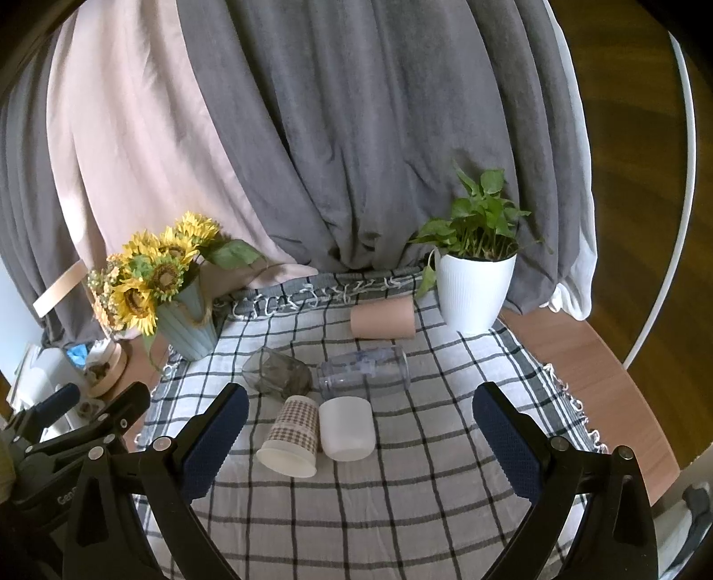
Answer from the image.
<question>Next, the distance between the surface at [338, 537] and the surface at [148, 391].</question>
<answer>About 25.0 cm</answer>
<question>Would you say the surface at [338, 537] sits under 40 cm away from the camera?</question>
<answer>Yep</answer>
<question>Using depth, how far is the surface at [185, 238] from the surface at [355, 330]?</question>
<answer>About 33.3 cm</answer>
